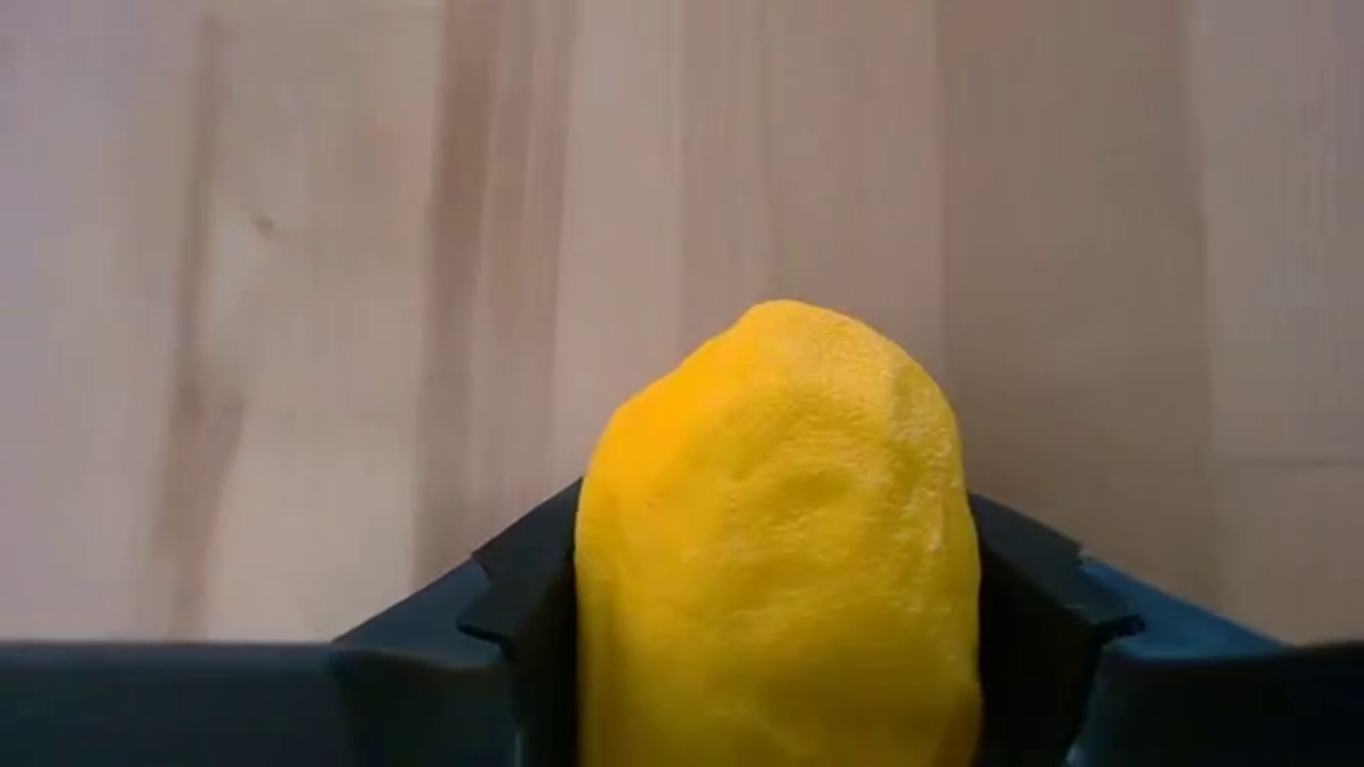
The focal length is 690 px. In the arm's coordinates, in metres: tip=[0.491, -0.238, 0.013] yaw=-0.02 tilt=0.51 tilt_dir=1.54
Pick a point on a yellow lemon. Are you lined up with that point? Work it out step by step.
Yellow lemon: pixel (778, 565)
Where the gripper would land: (751, 510)
Offset right in the image ≈ -0.001 m
Offset up in the image ≈ -0.006 m
Image right, in the arm's axes = (cos(yaw), sin(yaw)) = (cos(-0.02), sin(-0.02)) = (1.000, -0.020)
Image up, in the arm's axes = (-sin(yaw), cos(yaw)) = (0.020, 1.000)
Move = offset right × image right + offset up × image up = -0.001 × (1.000, -0.020) + (-0.006) × (0.020, 1.000) = (-0.001, -0.006) m
Goal = tip + move = (0.491, -0.238) + (-0.001, -0.006) = (0.490, -0.244) m
Length of the move = √((-0.001)² + (-0.006)²) = 0.006 m
Lined up (within 0.02 m)? 0.006 < 0.02, so yes
